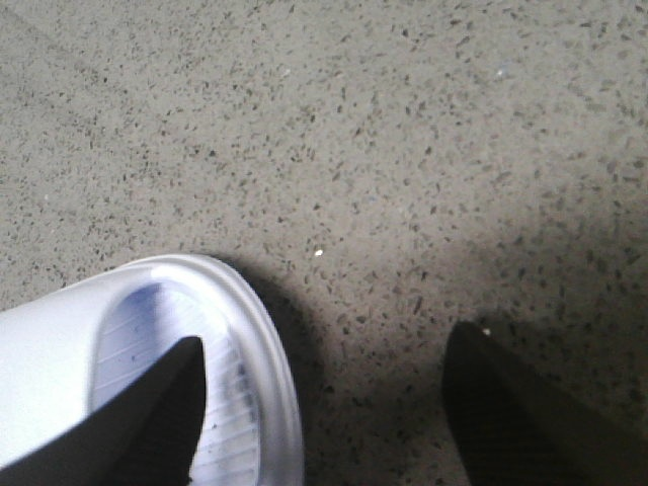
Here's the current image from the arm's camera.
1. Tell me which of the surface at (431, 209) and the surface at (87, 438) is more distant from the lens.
The surface at (431, 209).
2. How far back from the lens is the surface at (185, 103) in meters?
0.211 m.
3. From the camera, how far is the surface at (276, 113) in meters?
0.186 m.
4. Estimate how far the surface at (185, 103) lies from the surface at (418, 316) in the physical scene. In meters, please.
0.136 m.
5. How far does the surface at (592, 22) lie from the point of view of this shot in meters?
0.142 m.
